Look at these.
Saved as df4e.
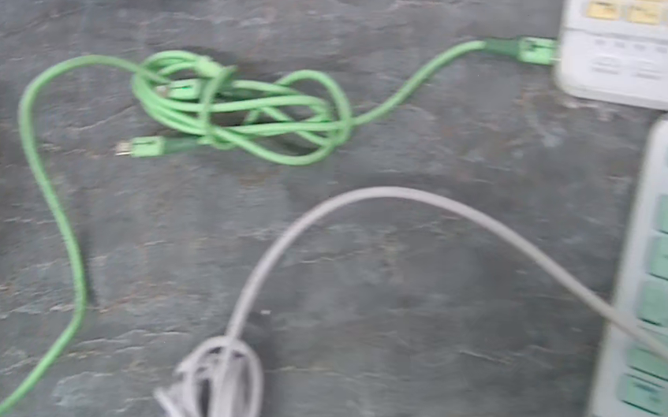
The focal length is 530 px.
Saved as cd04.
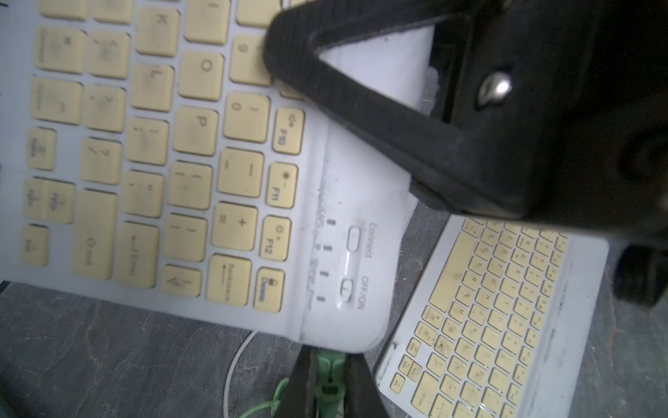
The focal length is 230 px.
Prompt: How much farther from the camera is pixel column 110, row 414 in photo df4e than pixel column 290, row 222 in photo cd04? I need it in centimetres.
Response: 15.1

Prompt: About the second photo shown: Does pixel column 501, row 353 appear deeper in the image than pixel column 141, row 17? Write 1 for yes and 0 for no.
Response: 1

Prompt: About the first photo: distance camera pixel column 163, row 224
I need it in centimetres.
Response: 25.2

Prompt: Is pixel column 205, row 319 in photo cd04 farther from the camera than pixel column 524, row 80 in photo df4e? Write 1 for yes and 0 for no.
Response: 0

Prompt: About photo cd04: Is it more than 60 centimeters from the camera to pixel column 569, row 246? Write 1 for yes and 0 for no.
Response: 0

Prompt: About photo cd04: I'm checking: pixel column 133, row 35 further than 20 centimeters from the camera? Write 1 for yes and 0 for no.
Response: 0

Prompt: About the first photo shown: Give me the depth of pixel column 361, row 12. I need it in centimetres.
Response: 27.1

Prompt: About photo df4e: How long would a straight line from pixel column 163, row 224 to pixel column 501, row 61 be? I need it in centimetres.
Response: 17.6

